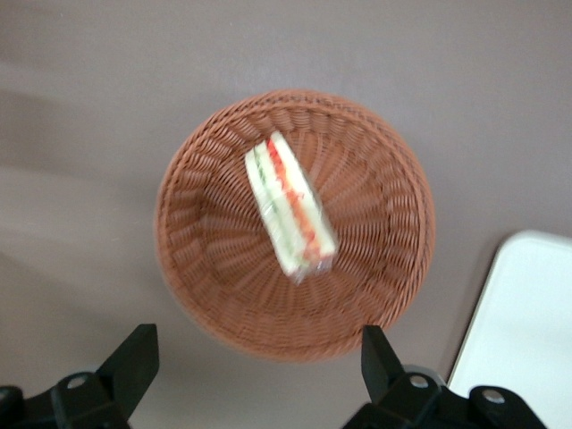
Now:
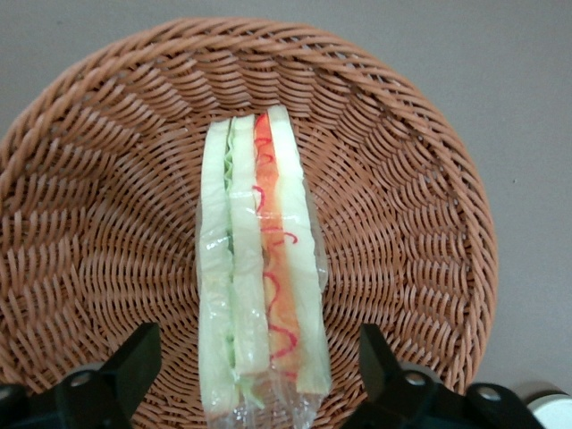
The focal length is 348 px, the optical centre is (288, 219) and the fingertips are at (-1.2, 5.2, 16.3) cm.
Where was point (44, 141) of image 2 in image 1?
[173, 195]
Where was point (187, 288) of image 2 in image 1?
[262, 245]
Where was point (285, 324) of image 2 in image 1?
[308, 230]
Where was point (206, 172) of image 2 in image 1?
[252, 180]
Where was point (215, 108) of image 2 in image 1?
[243, 144]
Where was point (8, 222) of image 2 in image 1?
[169, 240]
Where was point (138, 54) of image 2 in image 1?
[202, 138]
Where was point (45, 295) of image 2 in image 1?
[194, 273]
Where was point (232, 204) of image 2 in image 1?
[269, 190]
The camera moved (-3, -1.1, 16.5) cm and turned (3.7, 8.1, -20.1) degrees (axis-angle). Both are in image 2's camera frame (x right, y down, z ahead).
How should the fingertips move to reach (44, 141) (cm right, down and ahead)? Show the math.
Match in image 1: (173, 195)
Lens distortion: small
Corrected for the turn = (173, 195) rotated by (-3.7, -8.1, 20.1) degrees = (130, 168)
Parallax in x = 130 - 44 = 86 px
Pixels from centre = 130 - 288 = -158 px
Depth = (focal length * move right - pixels from centre * move ahead) / parallax = (348 * (-3) - (-158) * 16.5) / 86 = (-1044 - (-2607)) / 86 = 1563 / 86 = 18.2 cm
Right of the camera ≈ -12.9 cm
Down from the camera ≈ -4.1 cm
From the fingertips = (right, down, depth) - fingertips = (-12.9, -4.1, 18.2) - (-1.2, 5.2, 16.3) = (-11.7, -9.3, 1.9) cm
Between the fingers? no
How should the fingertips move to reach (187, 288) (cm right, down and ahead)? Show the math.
Match in image 1: (262, 245)
Lens distortion: small
Corrected for the turn = (262, 245) rotated by (-3.7, -8.1, 20.1) degrees = (201, 249)
Parallax in y = 249 - 288 = -39 px
Pixels from centre = 249 - 219 = 30 px
Depth = (focal length * move down - pixels from centre * move ahead) / parallax = (348 * (-1.1) - 30 * 16.5) / (-39) = (-382.8 - 495) / (-39) = -877.8 / (-39) = 22.5 cm
Right of the camera = (x - centre x) * depth / focal length = (187 - 288) * 22.5 / 348 = -6.5 cm
Down from the camera = (y - centre y) * depth / focal length = (288 - 219) * 22.5 / 348 = 4.5 cm
From the fingertips = (right, down, depth) - fingertips = (-6.5, 4.5, 22.5) - (-1.2, 5.2, 16.3) = (-5.3, -0.7, 6.2) cm
Between the fingers? no
